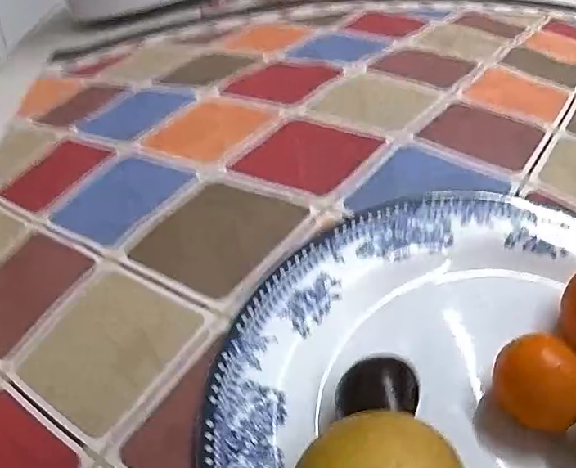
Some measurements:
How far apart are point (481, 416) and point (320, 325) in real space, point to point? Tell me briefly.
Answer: The segment joining point (481, 416) and point (320, 325) has a length of 6.7 cm.
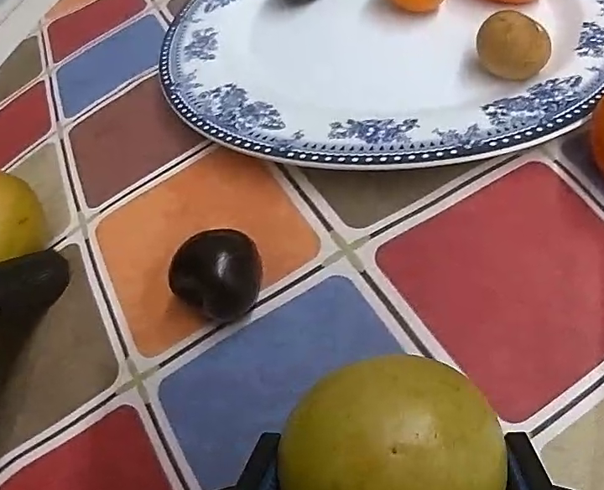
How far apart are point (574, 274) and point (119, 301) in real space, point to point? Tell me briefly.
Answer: The segment joining point (574, 274) and point (119, 301) has a length of 14.5 cm.
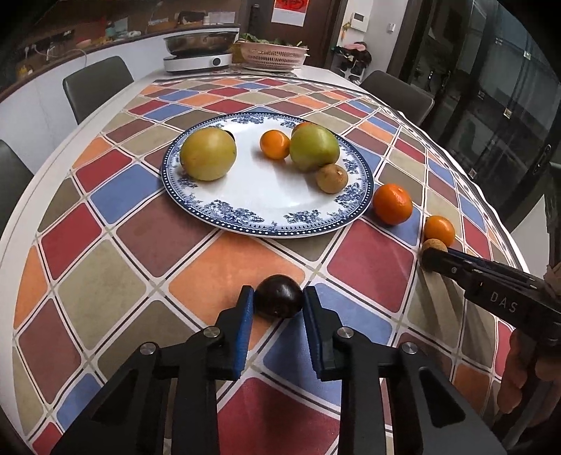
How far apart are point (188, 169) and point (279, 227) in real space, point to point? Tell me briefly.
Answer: The segment joining point (188, 169) and point (279, 227) has a length of 8.8 cm.
